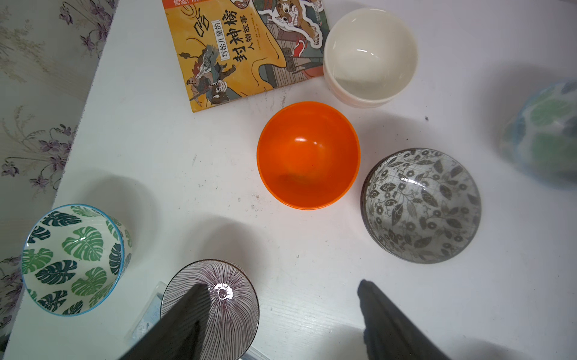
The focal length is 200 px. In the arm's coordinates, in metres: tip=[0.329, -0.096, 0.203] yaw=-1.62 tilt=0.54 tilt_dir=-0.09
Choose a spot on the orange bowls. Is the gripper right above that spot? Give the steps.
Orange bowls: pixel (308, 156)
Where the gripper would land: (281, 225)
Gap right in the image ≈ 0.035 m
Gap up in the image ≈ 0.090 m
Image right, in the arm's axes = (cos(yaw), sin(yaw)) = (cos(-1.62), sin(-1.62)) = (-0.049, -0.999)
Image up, in the arm's axes = (-sin(yaw), cos(yaw)) = (0.999, -0.049)
Move = gap right * image right + gap up * image up = 0.035 * (-0.049, -0.999) + 0.090 * (0.999, -0.049) = (0.088, -0.039) m
Target = tip + move = (0.329, -0.096) + (0.088, -0.039) = (0.417, -0.135) m
Length of the move = sqrt(0.088^2 + (-0.039)^2) = 0.096 m
Lined up (within 0.02 m)? 0.096 >= 0.02, so no
